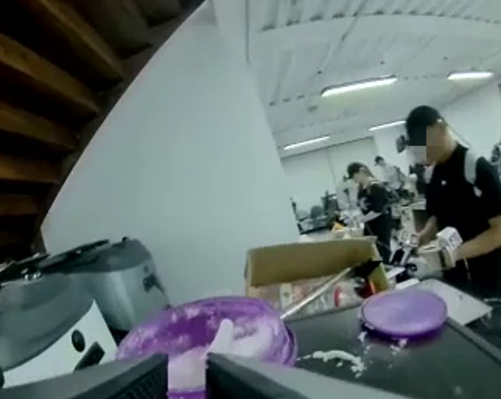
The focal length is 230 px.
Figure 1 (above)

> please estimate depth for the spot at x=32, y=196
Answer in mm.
1170 millimetres
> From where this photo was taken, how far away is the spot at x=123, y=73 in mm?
1257 millimetres
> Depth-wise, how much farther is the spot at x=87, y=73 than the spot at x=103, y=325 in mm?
572 millimetres
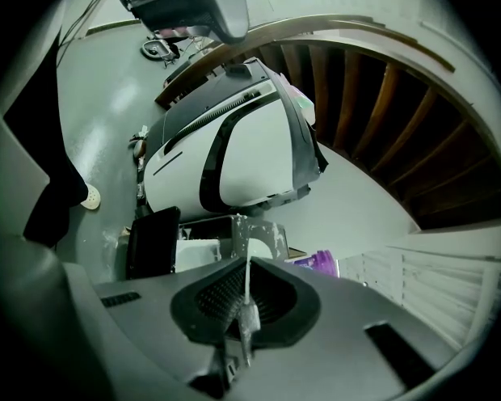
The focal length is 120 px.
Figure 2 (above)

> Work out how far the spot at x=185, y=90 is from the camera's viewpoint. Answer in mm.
822 millimetres
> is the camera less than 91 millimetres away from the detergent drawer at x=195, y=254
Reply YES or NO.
NO
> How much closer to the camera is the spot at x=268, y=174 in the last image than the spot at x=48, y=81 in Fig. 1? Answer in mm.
409 millimetres
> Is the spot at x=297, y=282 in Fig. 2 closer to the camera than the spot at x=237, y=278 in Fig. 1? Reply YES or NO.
YES
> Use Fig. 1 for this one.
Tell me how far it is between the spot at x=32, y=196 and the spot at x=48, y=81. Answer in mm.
869 millimetres
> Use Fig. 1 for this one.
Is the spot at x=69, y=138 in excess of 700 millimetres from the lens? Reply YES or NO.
YES
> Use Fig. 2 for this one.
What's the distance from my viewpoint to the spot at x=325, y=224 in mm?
1320 millimetres
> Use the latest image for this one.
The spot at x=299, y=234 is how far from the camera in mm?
1435 millimetres
